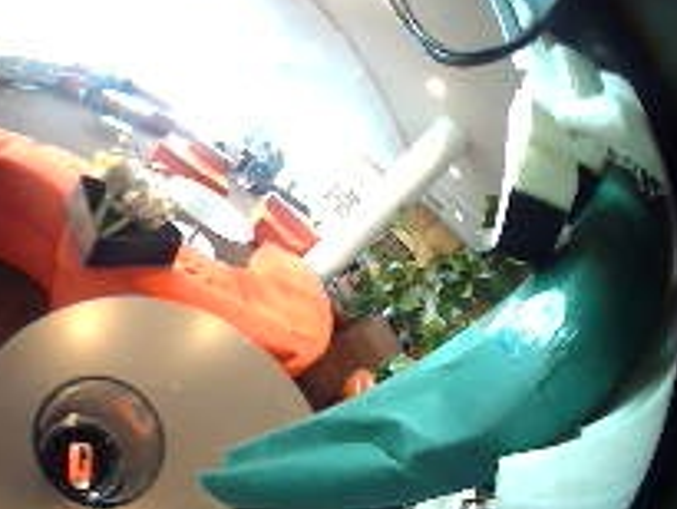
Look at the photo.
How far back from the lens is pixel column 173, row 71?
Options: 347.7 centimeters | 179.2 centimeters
347.7 centimeters
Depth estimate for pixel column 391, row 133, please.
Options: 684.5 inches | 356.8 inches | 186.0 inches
186.0 inches
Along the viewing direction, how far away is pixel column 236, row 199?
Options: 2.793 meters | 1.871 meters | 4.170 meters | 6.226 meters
4.170 meters
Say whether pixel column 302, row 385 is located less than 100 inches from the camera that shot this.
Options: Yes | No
Yes
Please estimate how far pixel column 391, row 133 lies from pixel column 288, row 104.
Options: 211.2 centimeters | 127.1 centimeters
211.2 centimeters
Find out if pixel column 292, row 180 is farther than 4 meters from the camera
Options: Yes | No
Yes
